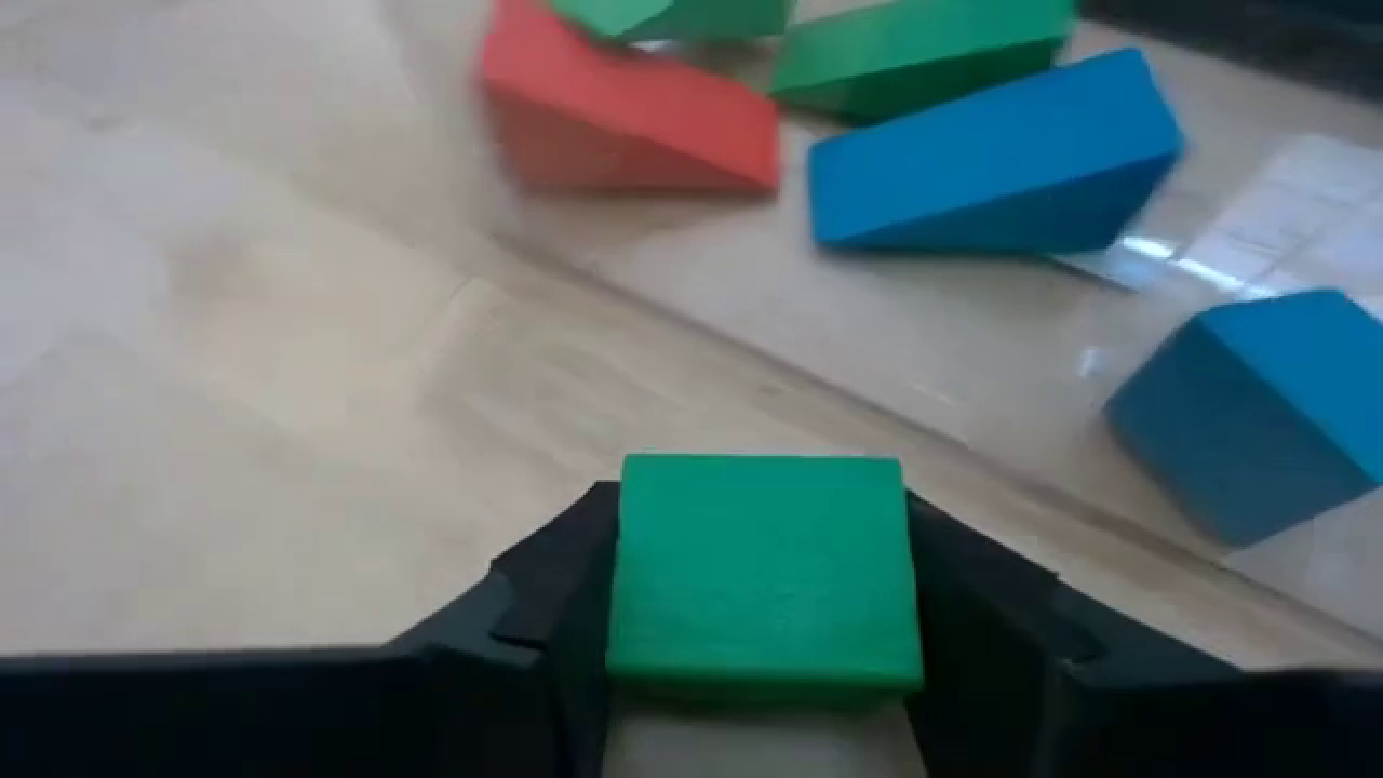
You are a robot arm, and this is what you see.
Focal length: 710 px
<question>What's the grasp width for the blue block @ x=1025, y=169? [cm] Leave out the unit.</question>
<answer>3</answer>
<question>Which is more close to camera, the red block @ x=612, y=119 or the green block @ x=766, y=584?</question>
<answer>green block</answer>
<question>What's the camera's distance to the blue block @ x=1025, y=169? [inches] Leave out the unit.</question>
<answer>5</answer>
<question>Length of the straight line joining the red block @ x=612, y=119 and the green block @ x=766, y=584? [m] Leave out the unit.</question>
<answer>0.09</answer>
